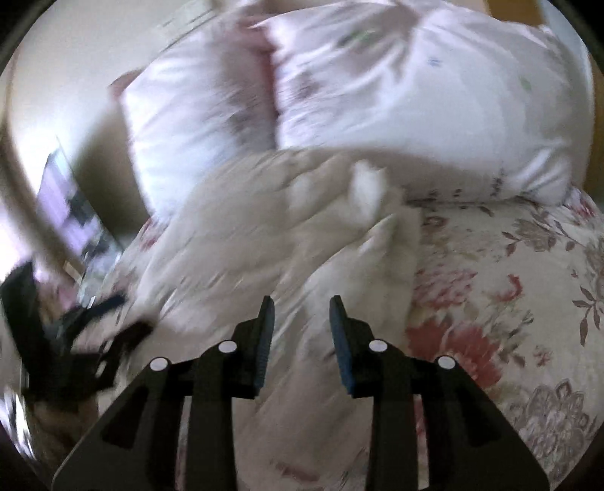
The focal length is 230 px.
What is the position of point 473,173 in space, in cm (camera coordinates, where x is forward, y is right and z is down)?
(23.3, 22.7, -9.7)

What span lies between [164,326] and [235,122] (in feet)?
1.019

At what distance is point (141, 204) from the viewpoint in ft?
2.296

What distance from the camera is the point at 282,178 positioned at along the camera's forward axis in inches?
8.22

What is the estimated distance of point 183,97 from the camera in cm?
31.3

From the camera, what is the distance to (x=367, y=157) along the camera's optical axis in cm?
28.0

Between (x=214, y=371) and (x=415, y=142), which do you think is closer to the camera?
(x=214, y=371)

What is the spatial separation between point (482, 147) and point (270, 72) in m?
0.327

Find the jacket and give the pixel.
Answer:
(264, 242)

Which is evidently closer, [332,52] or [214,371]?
[214,371]

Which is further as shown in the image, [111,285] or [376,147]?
[111,285]

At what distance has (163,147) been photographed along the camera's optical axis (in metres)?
0.381

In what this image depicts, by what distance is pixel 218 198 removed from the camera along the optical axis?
8.62 inches

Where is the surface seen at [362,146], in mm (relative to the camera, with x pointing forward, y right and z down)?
(275, 80, -132)

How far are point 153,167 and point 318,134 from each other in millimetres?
367

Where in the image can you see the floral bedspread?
(509, 302)

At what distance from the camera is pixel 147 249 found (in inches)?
19.24

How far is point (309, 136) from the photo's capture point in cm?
31.0

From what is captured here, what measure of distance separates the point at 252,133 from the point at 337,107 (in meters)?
0.141
